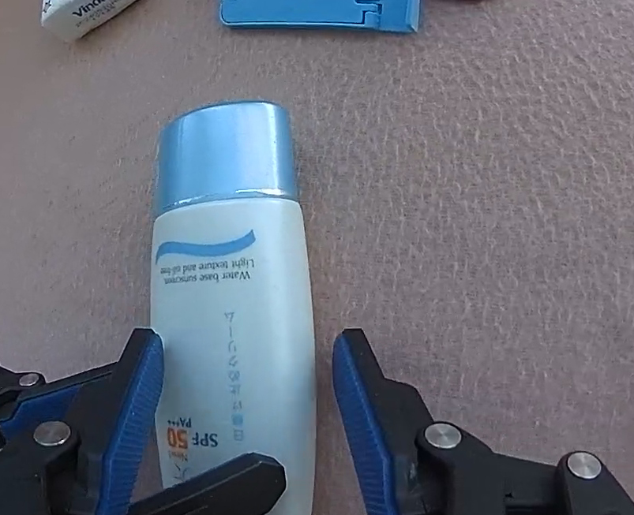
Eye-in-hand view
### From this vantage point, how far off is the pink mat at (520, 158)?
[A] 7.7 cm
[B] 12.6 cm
B

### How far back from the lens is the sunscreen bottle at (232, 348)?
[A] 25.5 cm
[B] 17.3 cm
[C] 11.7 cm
C

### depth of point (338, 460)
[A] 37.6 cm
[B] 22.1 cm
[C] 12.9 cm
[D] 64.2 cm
C

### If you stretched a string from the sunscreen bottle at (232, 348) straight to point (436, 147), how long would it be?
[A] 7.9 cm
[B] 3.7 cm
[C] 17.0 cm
A

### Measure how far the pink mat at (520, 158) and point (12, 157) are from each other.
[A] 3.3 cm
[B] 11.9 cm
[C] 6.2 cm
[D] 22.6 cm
D

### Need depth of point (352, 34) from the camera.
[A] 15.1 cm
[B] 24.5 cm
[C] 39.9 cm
A

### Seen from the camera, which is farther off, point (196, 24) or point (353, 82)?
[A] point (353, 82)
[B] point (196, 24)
B

